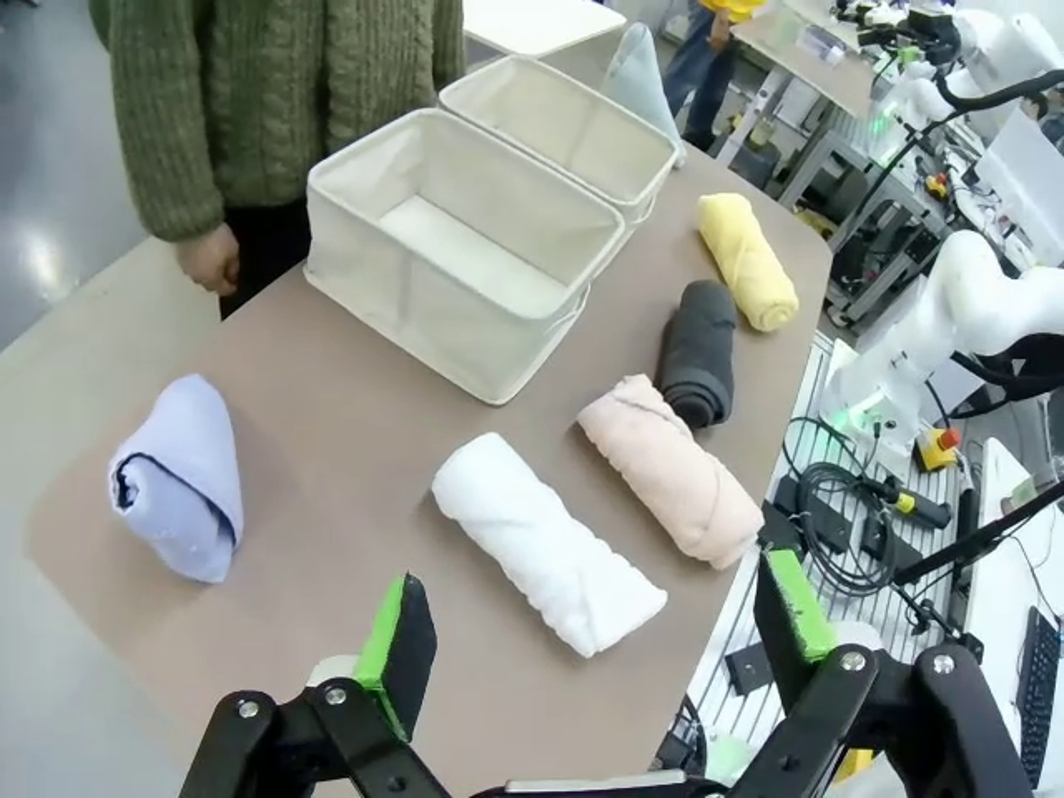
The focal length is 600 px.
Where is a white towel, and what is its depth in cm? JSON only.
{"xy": [586, 589], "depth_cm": 46.8}
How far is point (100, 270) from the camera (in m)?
1.53
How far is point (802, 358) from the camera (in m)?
0.83
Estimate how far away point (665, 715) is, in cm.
50.3
